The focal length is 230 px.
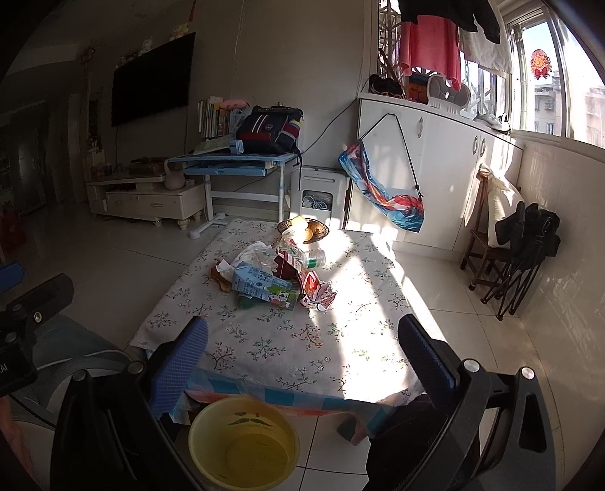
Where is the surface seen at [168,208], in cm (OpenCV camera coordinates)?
(-101.9, -34.6, 154.5)

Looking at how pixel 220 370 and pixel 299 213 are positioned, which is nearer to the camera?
pixel 220 370

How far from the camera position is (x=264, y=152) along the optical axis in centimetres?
116.7

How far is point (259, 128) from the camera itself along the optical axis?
111.9 centimetres

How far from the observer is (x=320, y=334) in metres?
0.37

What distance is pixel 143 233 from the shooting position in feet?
5.16

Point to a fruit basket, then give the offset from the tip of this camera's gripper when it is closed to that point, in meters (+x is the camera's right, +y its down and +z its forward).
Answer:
[303,229], offset (0.001, -0.102, 0.486)

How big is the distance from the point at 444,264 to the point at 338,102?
52.90 inches

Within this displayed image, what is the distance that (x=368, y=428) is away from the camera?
1.128 ft

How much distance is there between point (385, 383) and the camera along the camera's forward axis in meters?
0.29

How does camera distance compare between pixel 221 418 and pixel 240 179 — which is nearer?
pixel 221 418

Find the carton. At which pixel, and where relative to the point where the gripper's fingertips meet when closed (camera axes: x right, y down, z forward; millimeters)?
(261,288), offset (-73, 24, 268)

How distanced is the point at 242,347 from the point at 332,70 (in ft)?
5.53

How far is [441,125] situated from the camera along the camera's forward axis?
1045mm

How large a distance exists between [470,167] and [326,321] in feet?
4.68

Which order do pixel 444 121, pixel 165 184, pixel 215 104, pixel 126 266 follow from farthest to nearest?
1. pixel 165 184
2. pixel 215 104
3. pixel 126 266
4. pixel 444 121

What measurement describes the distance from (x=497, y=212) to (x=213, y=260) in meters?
1.48

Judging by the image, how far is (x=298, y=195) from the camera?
1.47 meters

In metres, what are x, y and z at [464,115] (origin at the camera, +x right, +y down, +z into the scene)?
(1.185, -1.011, 1.155)
